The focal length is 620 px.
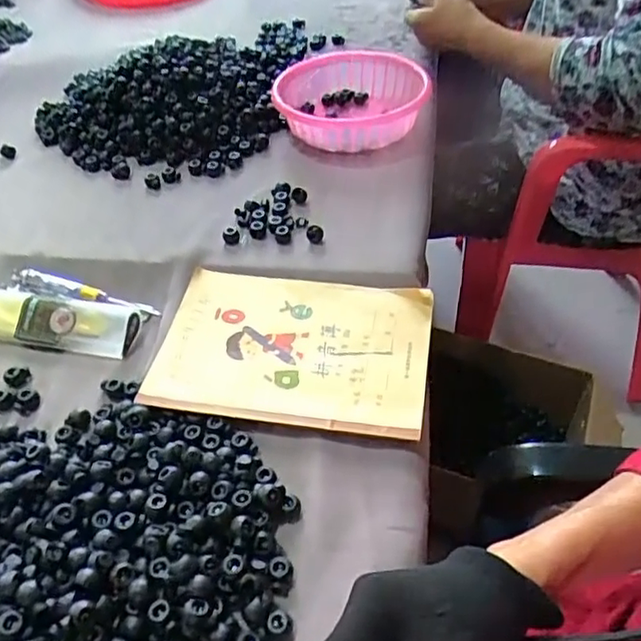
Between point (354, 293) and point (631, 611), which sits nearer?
point (631, 611)

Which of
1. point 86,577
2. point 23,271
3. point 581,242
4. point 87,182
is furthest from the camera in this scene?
point 581,242

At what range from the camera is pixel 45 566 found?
35.6 centimetres

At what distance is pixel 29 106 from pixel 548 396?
2.794 ft

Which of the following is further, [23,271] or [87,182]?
[87,182]

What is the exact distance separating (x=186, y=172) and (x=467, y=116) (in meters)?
0.449

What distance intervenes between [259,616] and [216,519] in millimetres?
61

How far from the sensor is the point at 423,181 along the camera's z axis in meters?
0.671

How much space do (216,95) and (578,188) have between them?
46.5 cm

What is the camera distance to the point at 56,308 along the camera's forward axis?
0.520 m

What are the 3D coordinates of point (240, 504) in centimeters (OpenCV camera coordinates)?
(-5.0, 11.5, 38.4)

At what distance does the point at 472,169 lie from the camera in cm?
78.6

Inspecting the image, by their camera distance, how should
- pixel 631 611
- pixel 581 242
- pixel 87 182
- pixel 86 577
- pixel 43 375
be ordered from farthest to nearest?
pixel 581 242
pixel 87 182
pixel 43 375
pixel 631 611
pixel 86 577

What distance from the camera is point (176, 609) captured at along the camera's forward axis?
340mm

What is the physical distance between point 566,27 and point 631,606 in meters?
0.683

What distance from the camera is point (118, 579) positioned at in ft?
1.154

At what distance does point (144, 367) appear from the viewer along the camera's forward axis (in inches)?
19.17

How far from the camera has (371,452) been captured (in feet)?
1.417

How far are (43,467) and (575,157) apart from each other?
0.678 meters

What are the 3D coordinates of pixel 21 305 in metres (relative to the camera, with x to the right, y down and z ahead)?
(-0.255, -0.013, 0.525)

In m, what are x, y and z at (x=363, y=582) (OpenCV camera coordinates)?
(0.022, 0.136, 0.321)

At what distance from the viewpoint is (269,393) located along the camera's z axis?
45.8cm
